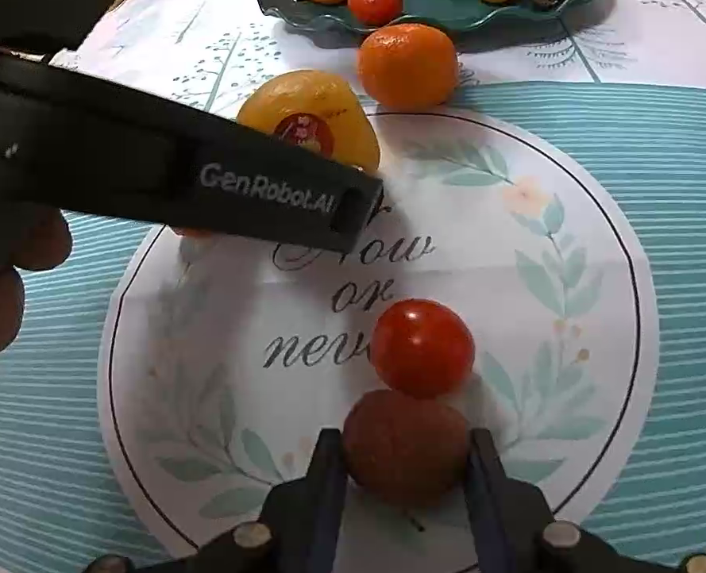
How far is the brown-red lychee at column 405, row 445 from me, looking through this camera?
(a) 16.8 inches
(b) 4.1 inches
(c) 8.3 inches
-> (b) 4.1 inches
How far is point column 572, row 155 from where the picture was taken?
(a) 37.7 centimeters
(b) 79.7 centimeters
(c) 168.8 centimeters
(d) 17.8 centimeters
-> (d) 17.8 centimeters
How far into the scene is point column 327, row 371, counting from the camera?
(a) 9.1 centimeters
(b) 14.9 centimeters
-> (b) 14.9 centimeters
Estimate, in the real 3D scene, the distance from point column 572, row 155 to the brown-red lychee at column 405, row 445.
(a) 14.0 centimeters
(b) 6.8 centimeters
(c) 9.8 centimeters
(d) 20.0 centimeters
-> (a) 14.0 centimeters
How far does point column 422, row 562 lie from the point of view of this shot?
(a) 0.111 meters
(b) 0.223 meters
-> (a) 0.111 meters
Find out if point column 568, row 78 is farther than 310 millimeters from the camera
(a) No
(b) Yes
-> (a) No
